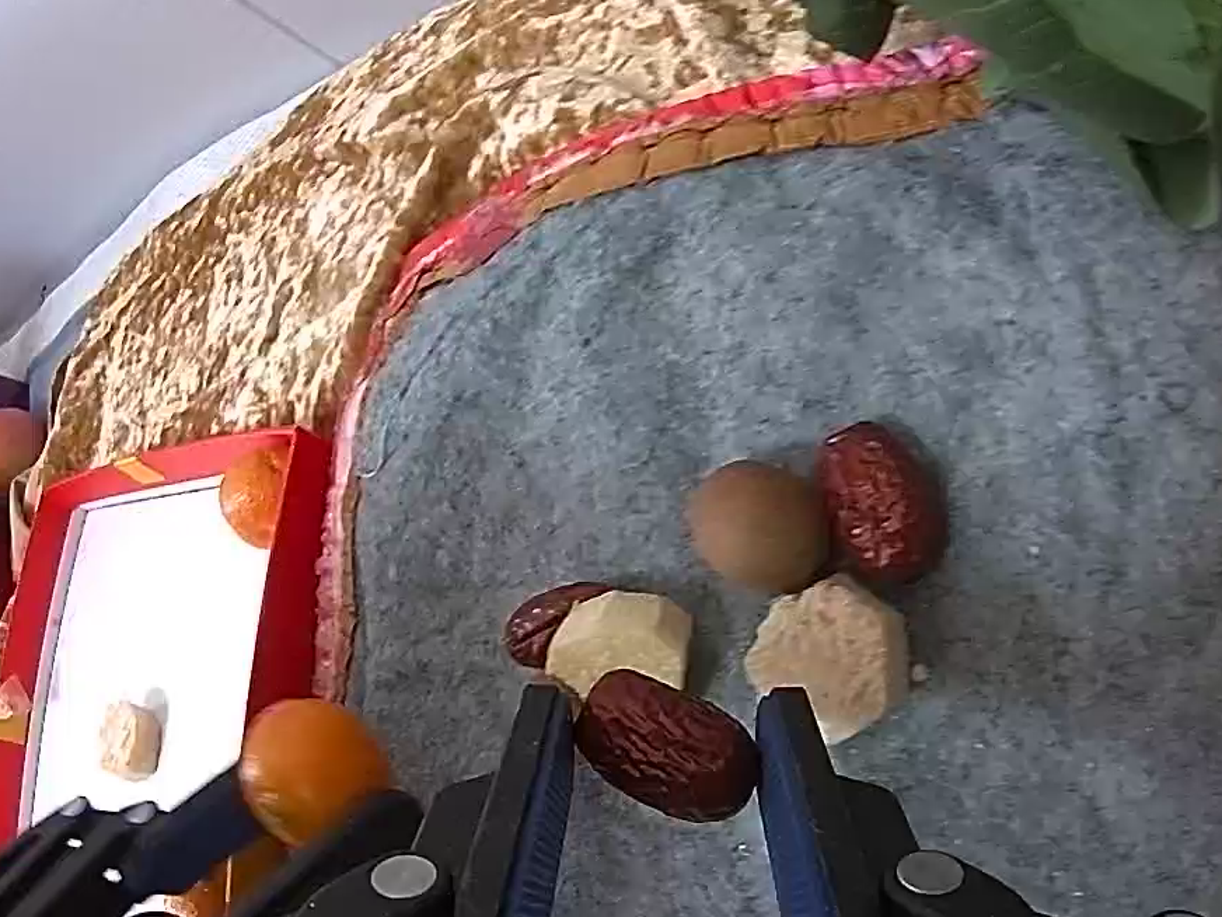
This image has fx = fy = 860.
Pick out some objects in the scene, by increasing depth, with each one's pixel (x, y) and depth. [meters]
- brown round nut: [674, 753], 0.115 m
- pale yellow chunk: [834, 640], 0.144 m
- brown round nut: [886, 511], 0.145 m
- brown round nut: [761, 526], 0.152 m
- pale yellow chunk: [648, 634], 0.160 m
- brown round nut: [530, 628], 0.183 m
- orange fruit: [251, 491], 0.237 m
- pale yellow chunk: [131, 732], 0.266 m

